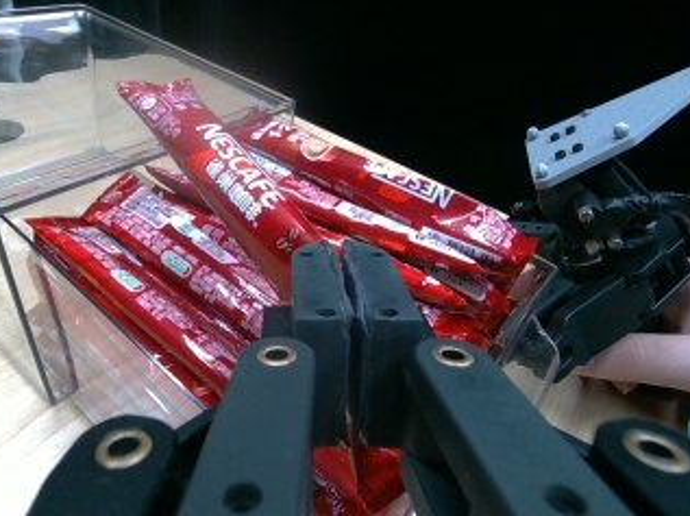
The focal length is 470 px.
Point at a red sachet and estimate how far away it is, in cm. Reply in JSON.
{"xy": [451, 218], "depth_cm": 18.3}
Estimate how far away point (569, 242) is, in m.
0.228
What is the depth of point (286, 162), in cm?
21.3
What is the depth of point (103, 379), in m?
0.171
